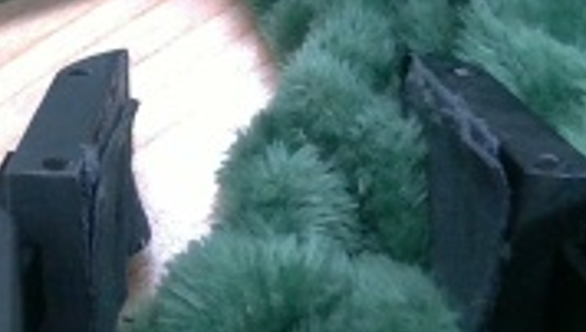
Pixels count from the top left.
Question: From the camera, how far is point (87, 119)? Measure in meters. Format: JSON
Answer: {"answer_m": 0.079}

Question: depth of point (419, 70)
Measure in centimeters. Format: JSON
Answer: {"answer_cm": 9.3}

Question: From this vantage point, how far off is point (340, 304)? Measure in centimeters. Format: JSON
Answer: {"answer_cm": 8.3}

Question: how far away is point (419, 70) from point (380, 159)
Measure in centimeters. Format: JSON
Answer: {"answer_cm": 1.4}

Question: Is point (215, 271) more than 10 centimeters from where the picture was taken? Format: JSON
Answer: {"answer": false}

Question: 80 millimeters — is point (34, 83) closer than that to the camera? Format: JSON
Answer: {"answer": false}

